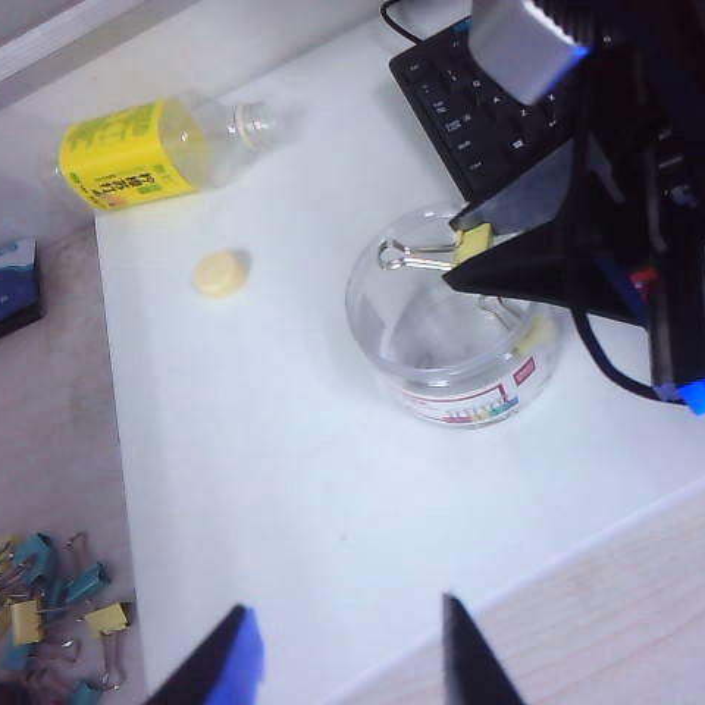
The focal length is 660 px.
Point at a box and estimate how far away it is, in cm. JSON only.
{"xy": [448, 316], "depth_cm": 39.1}
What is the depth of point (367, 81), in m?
0.52
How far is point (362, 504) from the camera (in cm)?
35.2
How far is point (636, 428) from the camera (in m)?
0.33
